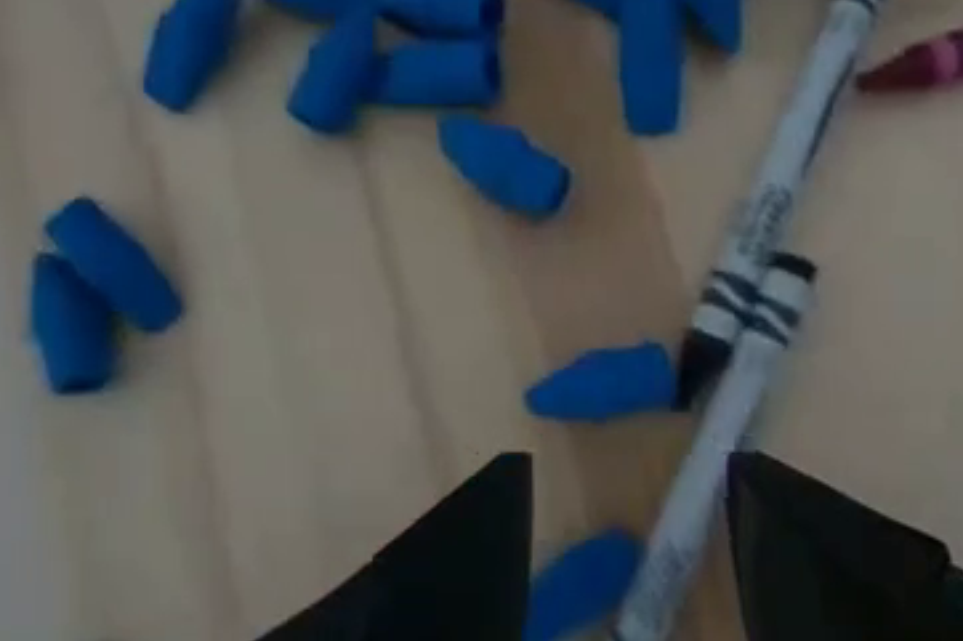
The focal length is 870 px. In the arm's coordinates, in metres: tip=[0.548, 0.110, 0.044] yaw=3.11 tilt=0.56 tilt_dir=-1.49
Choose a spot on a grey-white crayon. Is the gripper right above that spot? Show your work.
Grey-white crayon: pixel (677, 535)
Going straight down, the gripper lands at: (647, 503)
Offset right in the image: about 0.004 m
Offset up in the image: about -0.005 m
Image right, in the arm's axes = (cos(yaw), sin(yaw)) = (cos(3.11), sin(3.11)) = (-1.000, 0.032)
Image up, in the arm's axes = (-sin(yaw), cos(yaw)) = (-0.032, -1.000)
Move = offset right * image right + offset up * image up = 0.004 * (-1.000, 0.032) + (-0.005) * (-0.032, -1.000) = (-0.004, 0.005) m
New position = tip + move = (0.548, 0.110) + (-0.004, 0.005) = (0.544, 0.115) m
Length of the move = sqrt((-0.004)^2 + 0.005^2) = 0.006 m
Lined up (within 0.02 m)? 0.006 < 0.02, so yes
